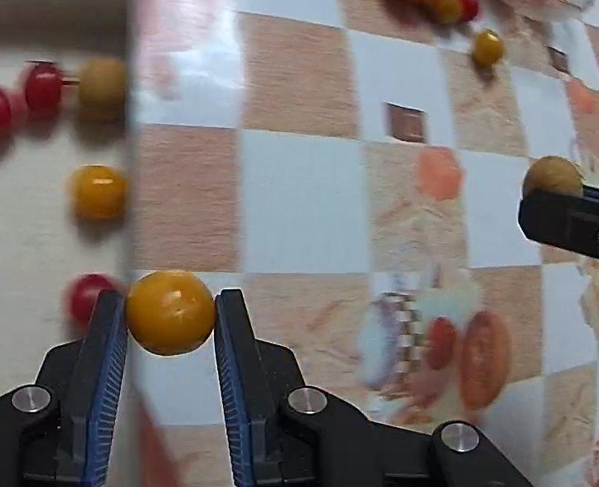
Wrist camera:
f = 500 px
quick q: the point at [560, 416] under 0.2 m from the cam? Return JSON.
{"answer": false}
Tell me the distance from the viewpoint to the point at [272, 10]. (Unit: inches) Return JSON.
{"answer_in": 9.5}
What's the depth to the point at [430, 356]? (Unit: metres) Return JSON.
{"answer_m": 0.243}
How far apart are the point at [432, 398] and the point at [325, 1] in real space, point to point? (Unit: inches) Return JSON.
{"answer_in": 8.5}
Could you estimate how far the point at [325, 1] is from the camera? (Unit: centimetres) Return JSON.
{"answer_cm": 25.4}
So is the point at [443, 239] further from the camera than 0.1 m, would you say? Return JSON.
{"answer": true}
